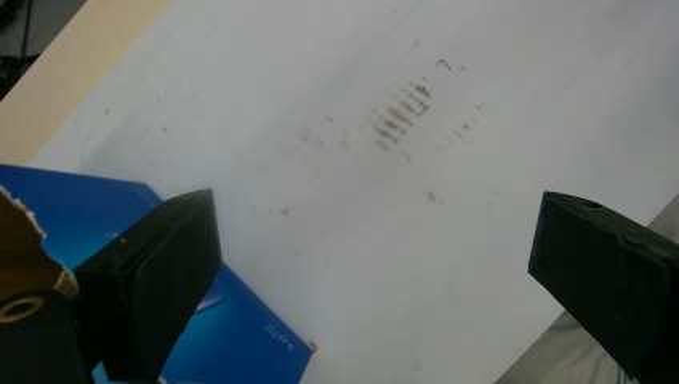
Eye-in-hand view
(1) From where this photo was taken, how far away is the surface at (114, 191), in centimetres?
Solution: 30.1
(2) What's the range from the camera to the brown smudges at (401, 117), in centimetres?
Solution: 33.9
(3) In this picture, how far from the camera is the surface at (346, 247), in centimetres?
Solution: 33.9
(4) what is distance of the surface at (442, 261) to the camera
I need it in centimetres.
Solution: 33.1
(5) Find the distance between the surface at (441, 288) and the camera. I need it in centimetres.
Solution: 33.1
(6) Checking: how far is the surface at (151, 72) from my camera right now, in centimetres?
Solution: 36.4
